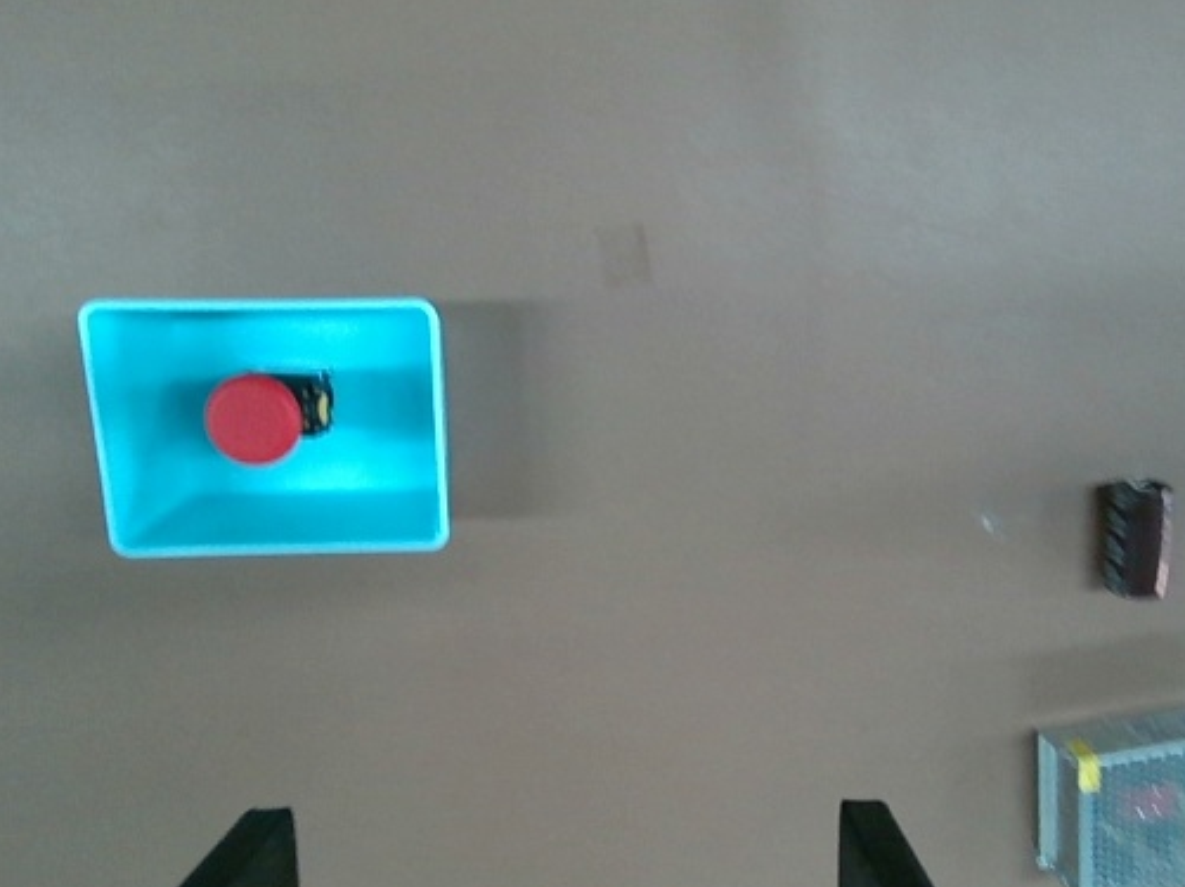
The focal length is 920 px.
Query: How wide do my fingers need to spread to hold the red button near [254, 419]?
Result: My estimate is 3.8 centimeters.
